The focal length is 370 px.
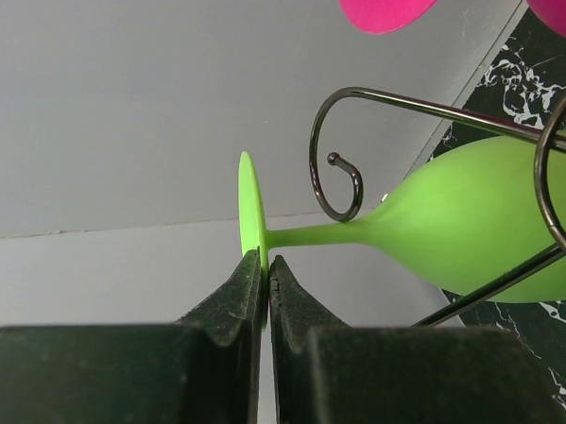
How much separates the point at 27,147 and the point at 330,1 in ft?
1.193

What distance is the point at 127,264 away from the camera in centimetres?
48.4

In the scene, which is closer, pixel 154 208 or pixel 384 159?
pixel 154 208

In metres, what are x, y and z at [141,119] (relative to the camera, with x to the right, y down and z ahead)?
(-0.163, -0.106, 0.420)

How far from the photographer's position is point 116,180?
0.467m

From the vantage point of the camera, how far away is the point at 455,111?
118mm

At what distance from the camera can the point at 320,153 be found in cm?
54.1

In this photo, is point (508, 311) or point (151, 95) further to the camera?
point (508, 311)

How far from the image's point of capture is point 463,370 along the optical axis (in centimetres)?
3.1

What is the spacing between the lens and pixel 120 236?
51.3 centimetres

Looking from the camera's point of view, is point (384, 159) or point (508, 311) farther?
point (384, 159)

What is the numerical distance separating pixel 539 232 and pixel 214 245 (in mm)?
455

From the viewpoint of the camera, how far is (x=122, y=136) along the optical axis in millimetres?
427

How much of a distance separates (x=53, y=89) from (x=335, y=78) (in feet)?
1.027

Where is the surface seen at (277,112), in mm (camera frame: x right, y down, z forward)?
(-7, -125, 469)

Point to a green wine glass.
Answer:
(486,224)

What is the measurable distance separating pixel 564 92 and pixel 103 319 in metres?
0.559

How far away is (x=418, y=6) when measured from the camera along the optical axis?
0.106m
